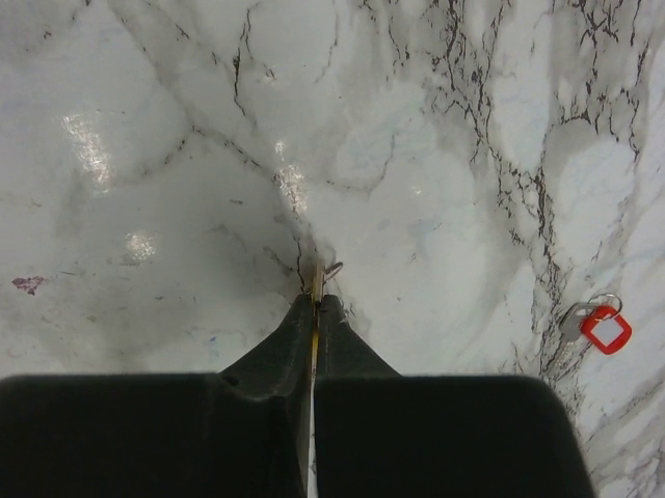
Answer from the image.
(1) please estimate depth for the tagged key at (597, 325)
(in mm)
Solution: 229 mm.
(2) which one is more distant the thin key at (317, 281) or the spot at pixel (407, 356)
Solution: The spot at pixel (407, 356).
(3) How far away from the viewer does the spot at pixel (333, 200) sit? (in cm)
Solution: 14.9 cm.
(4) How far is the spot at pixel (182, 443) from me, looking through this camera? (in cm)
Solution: 3.2 cm.
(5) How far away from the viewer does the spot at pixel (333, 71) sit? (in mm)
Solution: 128 mm.
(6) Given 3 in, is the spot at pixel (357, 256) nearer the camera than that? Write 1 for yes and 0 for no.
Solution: 0
